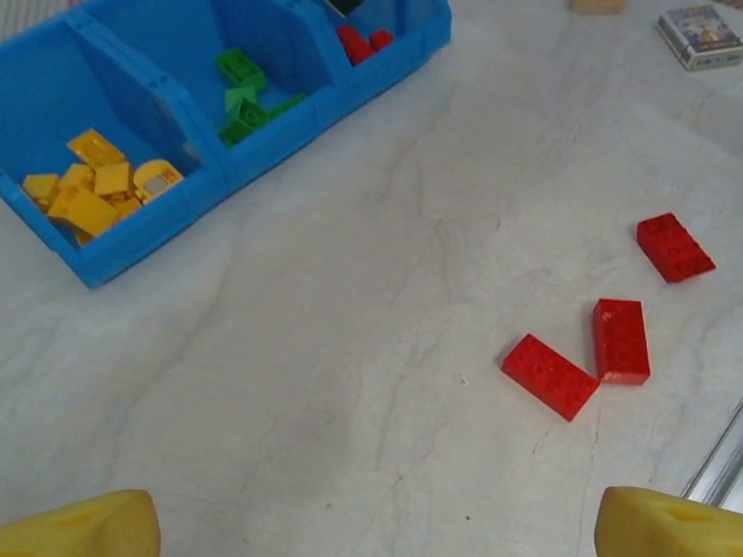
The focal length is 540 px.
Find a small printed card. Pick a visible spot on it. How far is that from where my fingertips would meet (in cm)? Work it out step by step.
Where the fingertips would meet: pixel (375, 518), depth ~ 9.3 cm
Small printed card: pixel (699, 33), depth ~ 58.8 cm
Forward = object depth - fingertip depth = 58.8 - 9.3 = 49.5 cm
Right of the fingertips ~ 36.1 cm
Down from the fingertips ~ -34.4 cm
Straight-line distance = sqrt(forward**2 + right**2 + down**2) = sqrt(49.5**2 + 36.1**2 + (-34.4)**2) = 70.3 cm
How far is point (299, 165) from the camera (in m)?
0.550
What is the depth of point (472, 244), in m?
0.484
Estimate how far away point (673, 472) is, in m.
0.372
